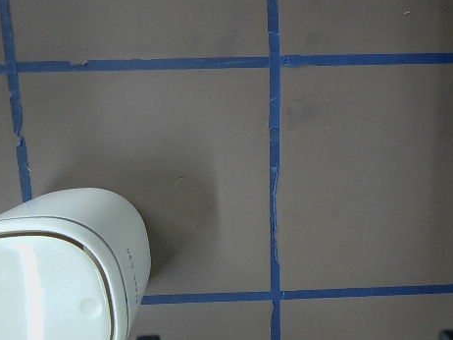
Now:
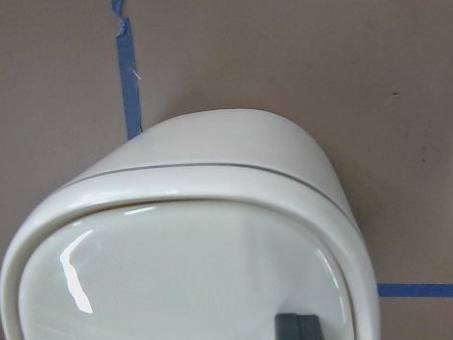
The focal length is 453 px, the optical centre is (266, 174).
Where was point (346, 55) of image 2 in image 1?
[151, 156]
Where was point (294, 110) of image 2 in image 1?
[124, 187]
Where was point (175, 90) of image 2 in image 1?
[51, 177]
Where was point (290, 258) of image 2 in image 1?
[72, 258]
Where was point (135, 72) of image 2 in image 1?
[28, 167]
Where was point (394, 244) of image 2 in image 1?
[193, 267]
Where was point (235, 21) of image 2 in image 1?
[86, 138]
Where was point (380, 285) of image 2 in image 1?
[188, 295]
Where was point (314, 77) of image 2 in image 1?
[134, 168]
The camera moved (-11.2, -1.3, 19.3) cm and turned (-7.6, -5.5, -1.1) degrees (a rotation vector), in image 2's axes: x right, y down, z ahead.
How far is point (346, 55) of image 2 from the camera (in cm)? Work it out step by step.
Same point in image 1: (151, 156)
Lens distortion: small
Corrected for the turn = (151, 156) rotated by (7.6, 5.5, 1.1) degrees = (196, 94)
Disparity in x = 196 - 346 = -150 px
Pixels from centre = 196 - 266 = -70 px
Depth = (focal length * move right - pixels from centre * move ahead) / disparity = (453 * (-11.2) - (-70) * 19.3) / (-150) = (-5073.6 - (-1351)) / (-150) = -3722.6 / (-150) = 24.8 cm
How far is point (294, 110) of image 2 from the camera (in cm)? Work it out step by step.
Same point in image 1: (124, 187)
Lens distortion: small
Corrected for the turn = (124, 187) rotated by (7.6, 5.5, 1.1) degrees = (170, 125)
Disparity in x = 170 - 294 = -124 px
Pixels from centre = 170 - 266 = -96 px
Depth = (focal length * move right - pixels from centre * move ahead) / disparity = (453 * (-11.2) - (-96) * 19.3) / (-124) = (-5073.6 - (-1852.8)) / (-124) = -3220.8 / (-124) = 26.0 cm
